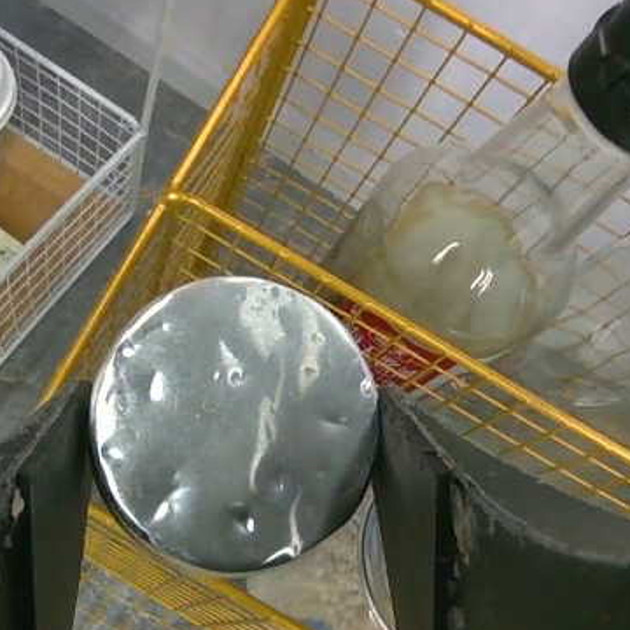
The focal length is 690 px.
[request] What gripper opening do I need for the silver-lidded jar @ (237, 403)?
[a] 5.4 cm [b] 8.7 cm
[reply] [a] 5.4 cm
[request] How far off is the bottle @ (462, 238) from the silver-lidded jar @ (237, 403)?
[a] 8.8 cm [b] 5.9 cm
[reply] [a] 8.8 cm
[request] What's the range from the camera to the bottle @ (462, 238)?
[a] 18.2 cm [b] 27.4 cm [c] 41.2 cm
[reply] [a] 18.2 cm
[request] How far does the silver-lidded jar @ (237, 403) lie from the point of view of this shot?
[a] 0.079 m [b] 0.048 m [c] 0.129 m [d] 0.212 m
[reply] [c] 0.129 m
